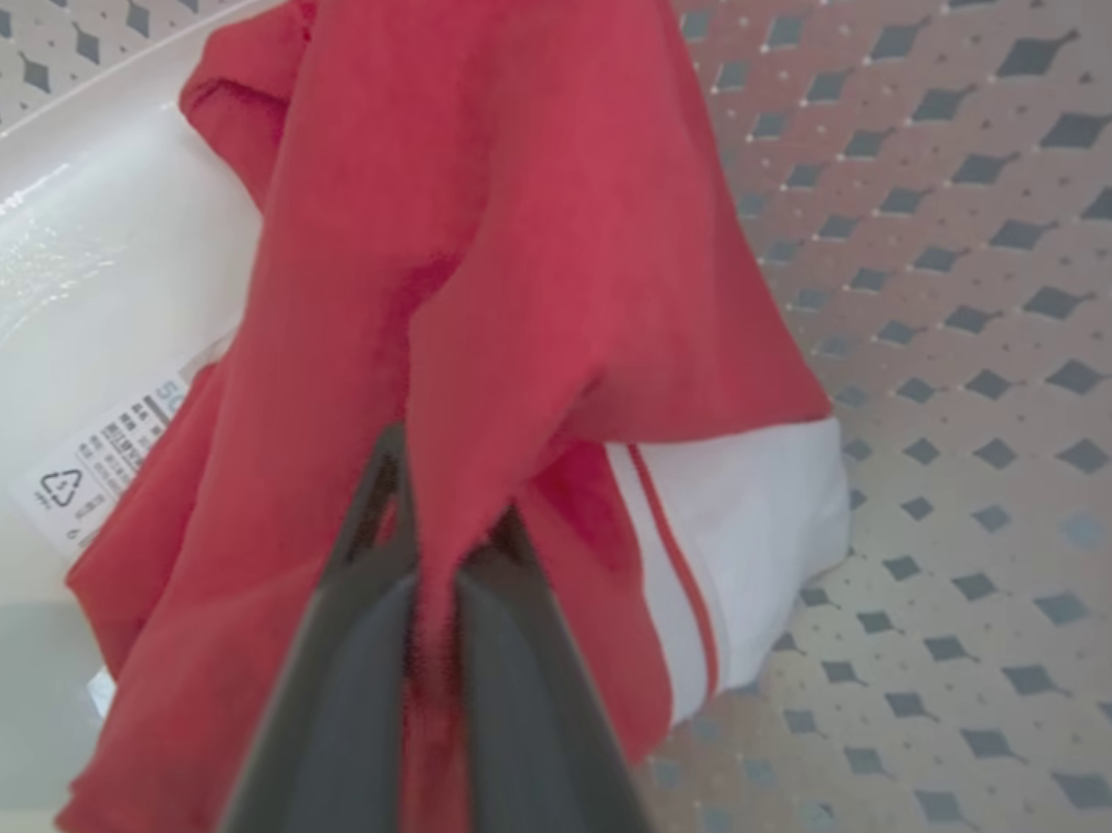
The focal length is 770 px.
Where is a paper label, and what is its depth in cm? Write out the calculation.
Location: (112, 455)
Endpoints: (41, 528), (174, 370)
Size in pixels = √((174 - 41)² + (528 - 370)²) = 207 px
Actual size ≈ 4.9 cm
Distance = focal length × actual size / size in pixels = 770 × 4.9 / 207 = 18.2 cm
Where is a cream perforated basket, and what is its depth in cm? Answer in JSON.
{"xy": [1018, 241], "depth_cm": 11.3}
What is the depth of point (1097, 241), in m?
0.104
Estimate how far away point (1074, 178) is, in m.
0.103
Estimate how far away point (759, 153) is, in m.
0.145
